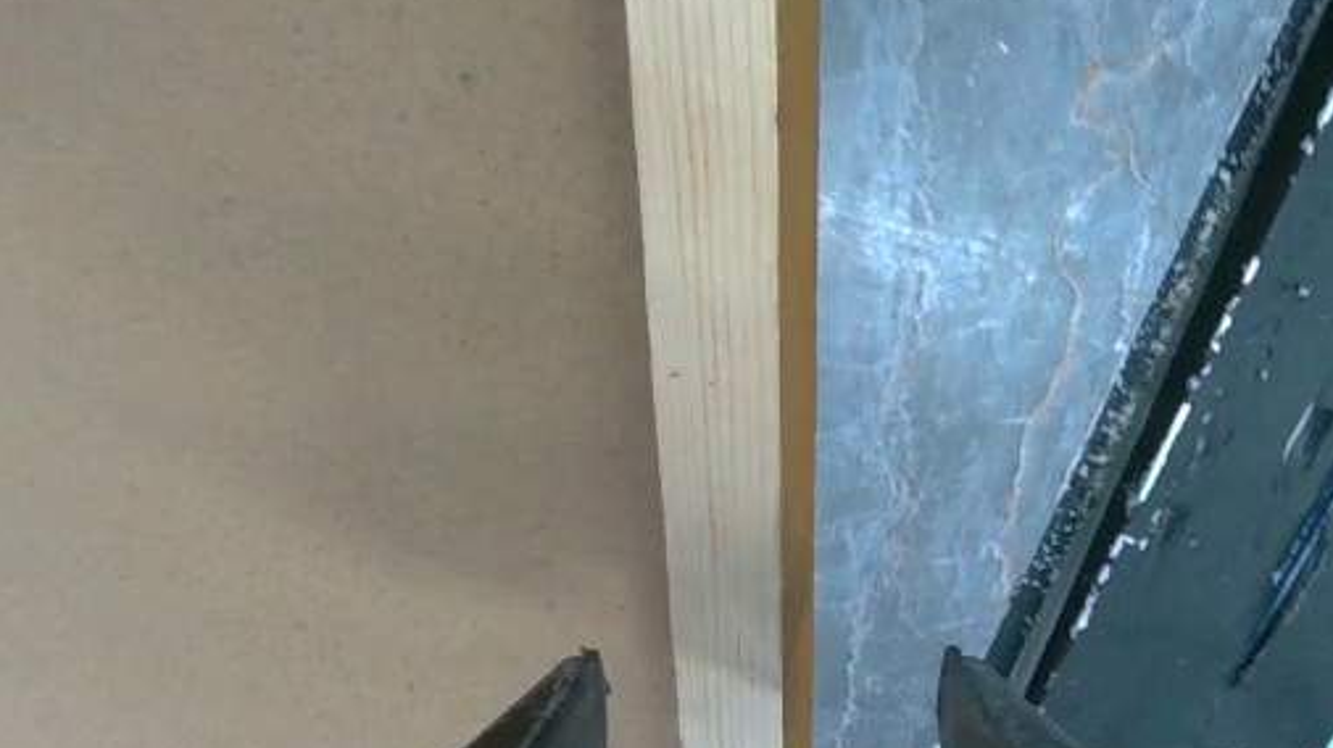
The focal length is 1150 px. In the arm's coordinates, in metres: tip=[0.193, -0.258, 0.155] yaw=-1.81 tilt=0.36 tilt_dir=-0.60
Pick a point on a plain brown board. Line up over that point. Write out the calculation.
Plain brown board: at (154, 443)
Spot straight below the gripper: (697, 300)
Error right in the image ≈ -0.129 m
Error up in the image ≈ -0.027 m
Image right, in the arm's axes = (cos(yaw), sin(yaw)) = (cos(-1.81), sin(-1.81)) = (-0.237, -0.972)
Image up, in the arm's axes = (-sin(yaw), cos(yaw)) = (0.972, -0.237)
Move = error right × image right + error up × image up = -0.129 × (-0.237, -0.972) + (-0.027) × (0.972, -0.237) = (0.004, 0.132) m
Target = tip + move = (0.193, -0.258) + (0.004, 0.132) = (0.197, -0.126) m
Length of the move = √(0.004² + 0.132²) = 0.132 m
Lined up already (within 0.02 m)? 0.132 ≥ 0.02, so no
